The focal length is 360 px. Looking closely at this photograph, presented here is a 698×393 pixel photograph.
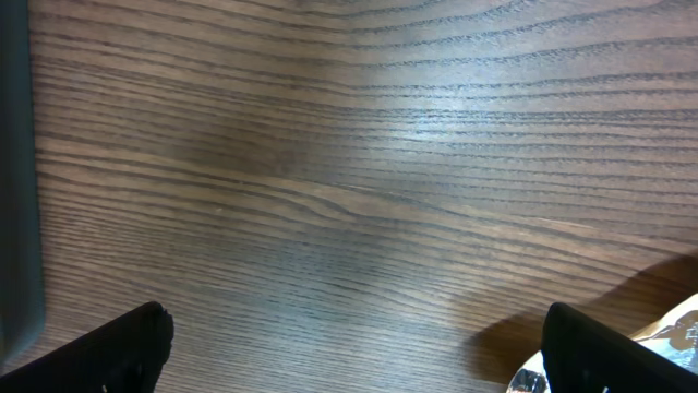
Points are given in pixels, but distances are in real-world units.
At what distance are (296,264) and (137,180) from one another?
98 millimetres

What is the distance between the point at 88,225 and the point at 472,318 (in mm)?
226

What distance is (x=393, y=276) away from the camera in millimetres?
199

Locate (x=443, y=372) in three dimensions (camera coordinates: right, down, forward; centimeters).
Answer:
(5.7, 10.7, 21.3)

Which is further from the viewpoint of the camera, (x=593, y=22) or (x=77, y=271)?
(x=77, y=271)

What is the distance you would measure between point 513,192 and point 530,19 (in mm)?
84

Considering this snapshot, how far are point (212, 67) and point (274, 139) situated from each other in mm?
46

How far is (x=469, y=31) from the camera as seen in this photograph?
168mm

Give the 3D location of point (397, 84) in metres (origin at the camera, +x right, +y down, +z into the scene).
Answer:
(0.024, -0.055, 0.175)

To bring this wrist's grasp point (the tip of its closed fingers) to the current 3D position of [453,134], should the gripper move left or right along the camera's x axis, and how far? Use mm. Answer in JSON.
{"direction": "right", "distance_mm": 53}

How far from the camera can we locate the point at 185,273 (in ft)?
0.669

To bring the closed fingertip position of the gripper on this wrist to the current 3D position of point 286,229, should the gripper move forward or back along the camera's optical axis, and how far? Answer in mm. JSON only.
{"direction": "forward", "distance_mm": 100}

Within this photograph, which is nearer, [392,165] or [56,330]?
[392,165]

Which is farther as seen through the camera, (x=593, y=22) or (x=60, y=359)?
(x=593, y=22)

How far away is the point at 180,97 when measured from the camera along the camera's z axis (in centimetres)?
18.0

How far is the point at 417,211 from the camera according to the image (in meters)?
0.190

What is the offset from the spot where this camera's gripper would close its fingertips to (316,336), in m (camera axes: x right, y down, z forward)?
(-0.019, 0.050, 0.115)

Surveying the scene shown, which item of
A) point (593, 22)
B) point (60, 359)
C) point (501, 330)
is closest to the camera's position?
point (60, 359)

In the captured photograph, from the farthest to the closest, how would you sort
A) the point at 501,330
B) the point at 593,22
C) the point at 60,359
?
the point at 501,330 → the point at 593,22 → the point at 60,359

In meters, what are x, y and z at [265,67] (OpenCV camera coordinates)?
(-0.042, -0.064, 0.175)

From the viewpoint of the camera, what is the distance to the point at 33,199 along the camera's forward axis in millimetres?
191

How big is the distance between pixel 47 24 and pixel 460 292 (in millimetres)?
256

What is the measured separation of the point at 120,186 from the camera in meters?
0.193

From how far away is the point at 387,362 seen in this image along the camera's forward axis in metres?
0.213

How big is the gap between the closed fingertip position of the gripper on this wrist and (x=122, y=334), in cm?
5.3

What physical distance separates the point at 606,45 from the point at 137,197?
25.1cm

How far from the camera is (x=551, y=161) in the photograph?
18.0 centimetres
